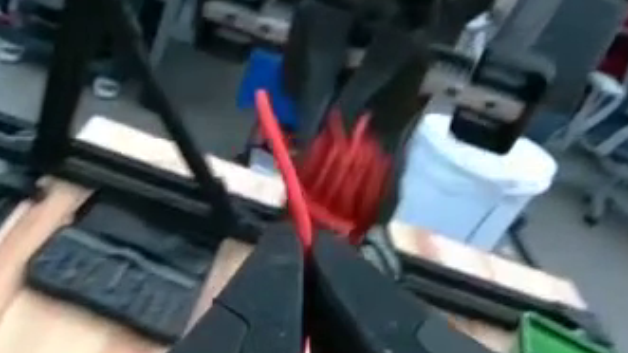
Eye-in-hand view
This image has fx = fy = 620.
[INFO] more distant: the point at <613, 114> or the point at <556, 133>: the point at <613, 114>
[INFO] nearer to lens (the point at <592, 38> / the point at <12, 300>): the point at <12, 300>
[INFO] the point at <587, 130> to the point at <238, 336> depth separation: 3.18m
